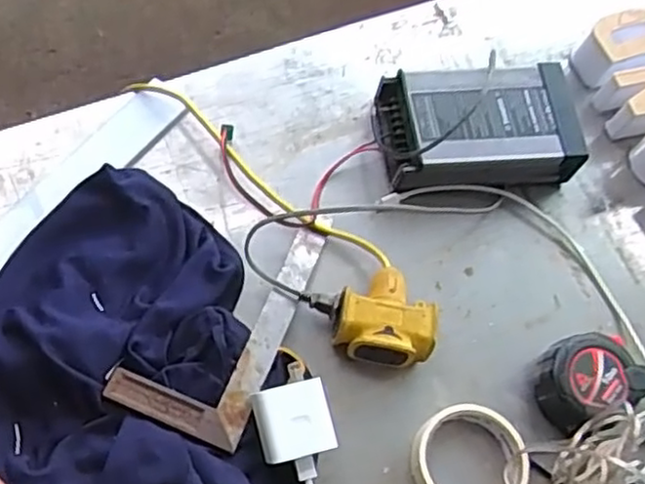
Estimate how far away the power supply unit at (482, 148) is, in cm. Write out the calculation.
Opposite edges: (373, 133), (580, 122)
True size ≈ 19.8 cm
Apparent size = √((580 − 373)² + (133 − 122)²) = 207 px
Focal length ≈ 690 px
Distance from the camera = focal length × true size / apparent size = 690 × 19.8 / 207 = 66.0 cm
